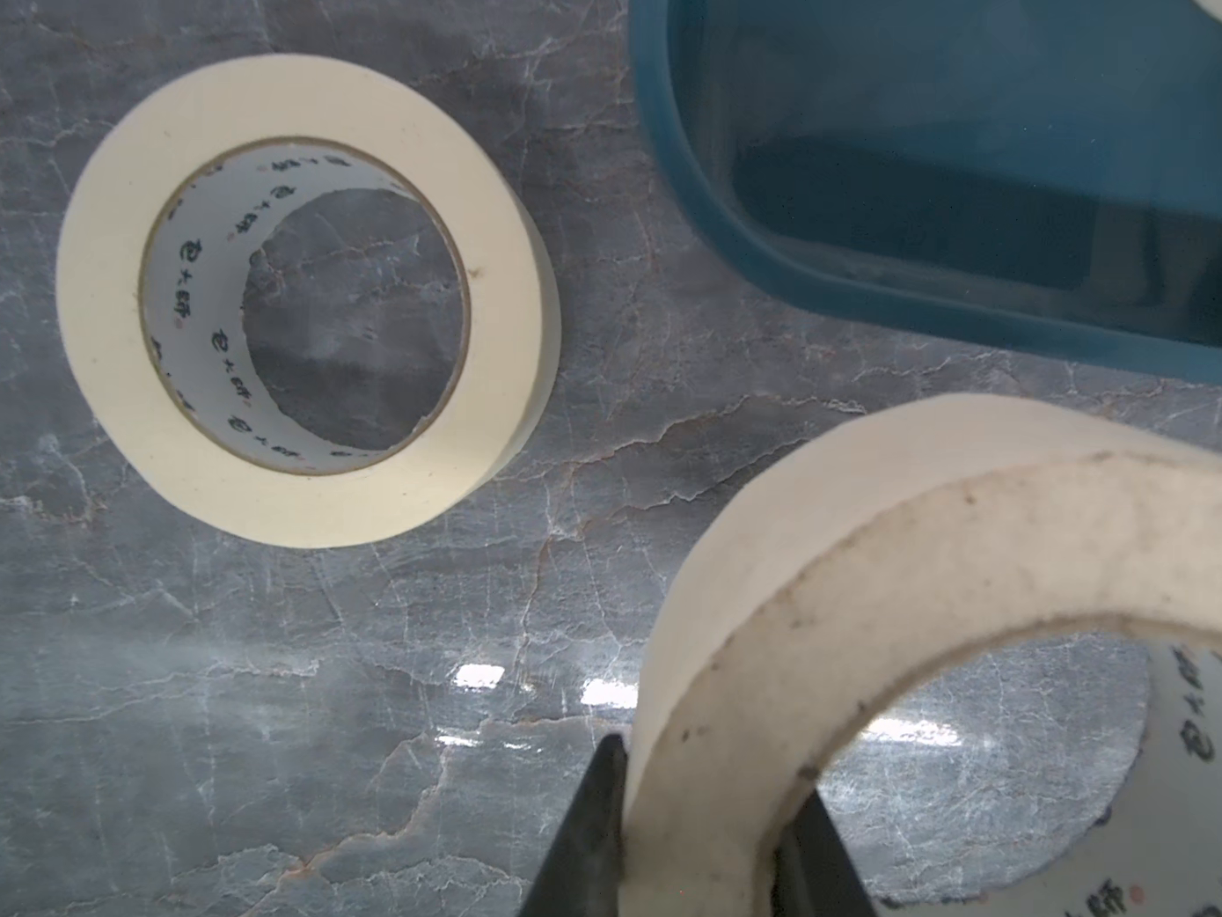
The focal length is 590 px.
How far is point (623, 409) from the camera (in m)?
0.194
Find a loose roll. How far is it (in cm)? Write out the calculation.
Location: (103, 278)
Edge pixels: (110, 436), (493, 164)
Span in the image = √((493 − 110)² + (436 − 164)²) = 470 px
Physical span ≈ 11.6 cm
Distance from the camera = focal length × physical span ÷ span in the image = 590 × 11.6 ÷ 470 = 14.6 cm
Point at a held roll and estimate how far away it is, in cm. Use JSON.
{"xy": [1025, 546], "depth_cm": 6.6}
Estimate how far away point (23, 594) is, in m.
0.182
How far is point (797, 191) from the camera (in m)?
0.189
